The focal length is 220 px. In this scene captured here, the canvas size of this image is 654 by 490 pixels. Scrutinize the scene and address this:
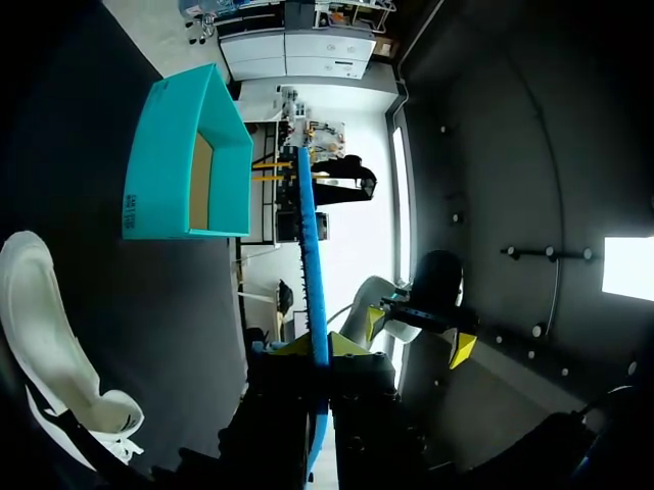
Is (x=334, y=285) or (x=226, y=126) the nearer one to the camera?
(x=226, y=126)

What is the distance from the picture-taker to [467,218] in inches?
99.41

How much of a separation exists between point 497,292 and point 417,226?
1.518 m

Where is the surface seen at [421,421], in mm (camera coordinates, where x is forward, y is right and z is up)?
(3038, 1969, -3491)

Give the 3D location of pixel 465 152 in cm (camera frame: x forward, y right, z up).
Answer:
(234.6, 198.1, 137.9)

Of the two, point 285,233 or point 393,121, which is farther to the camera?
point 393,121

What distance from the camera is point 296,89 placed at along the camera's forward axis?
2.480 meters

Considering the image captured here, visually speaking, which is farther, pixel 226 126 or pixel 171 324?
pixel 226 126

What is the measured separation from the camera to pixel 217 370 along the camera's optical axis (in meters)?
0.553

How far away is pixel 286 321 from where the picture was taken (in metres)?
2.969

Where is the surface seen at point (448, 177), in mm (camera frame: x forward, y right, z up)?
(2887, 1951, 1161)

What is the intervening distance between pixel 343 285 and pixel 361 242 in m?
0.685

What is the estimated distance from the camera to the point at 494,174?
1890 mm

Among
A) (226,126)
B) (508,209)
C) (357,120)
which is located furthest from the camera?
(357,120)

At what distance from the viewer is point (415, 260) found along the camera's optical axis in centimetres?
291.6

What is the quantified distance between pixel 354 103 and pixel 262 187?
6.701ft

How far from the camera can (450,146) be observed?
2.645 metres

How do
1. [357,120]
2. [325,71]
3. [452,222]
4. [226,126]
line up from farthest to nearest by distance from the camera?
[357,120]
[452,222]
[325,71]
[226,126]

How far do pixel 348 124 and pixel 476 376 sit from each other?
433.1cm

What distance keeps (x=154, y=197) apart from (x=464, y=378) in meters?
3.661

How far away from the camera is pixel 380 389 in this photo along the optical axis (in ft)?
0.178

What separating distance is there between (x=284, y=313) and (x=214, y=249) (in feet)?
7.522

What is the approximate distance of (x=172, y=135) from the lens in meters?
0.224
